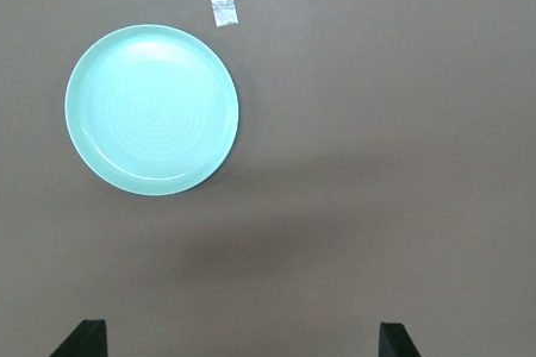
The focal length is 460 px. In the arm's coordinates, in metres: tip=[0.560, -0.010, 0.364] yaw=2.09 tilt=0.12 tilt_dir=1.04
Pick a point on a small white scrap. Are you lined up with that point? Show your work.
Small white scrap: pixel (224, 7)
Going straight down, the gripper lands at: (244, 151)
Offset right in the image ≈ -0.016 m
Offset up in the image ≈ 0.159 m
Image right, in the arm's axes = (cos(yaw), sin(yaw)) = (cos(2.09), sin(2.09)) = (-0.496, 0.868)
Image up, in the arm's axes = (-sin(yaw), cos(yaw)) = (-0.868, -0.496)
Move = offset right * image right + offset up * image up = -0.016 * (-0.496, 0.868) + 0.159 * (-0.868, -0.496) = (-0.130, -0.093) m
Target = tip + move = (0.560, -0.010) + (-0.130, -0.093) = (0.430, -0.103) m
Distance to move = sqrt((-0.130)^2 + (-0.093)^2) = 0.160 m
Lined up (within 0.02 m)? 0.160 >= 0.02, so no
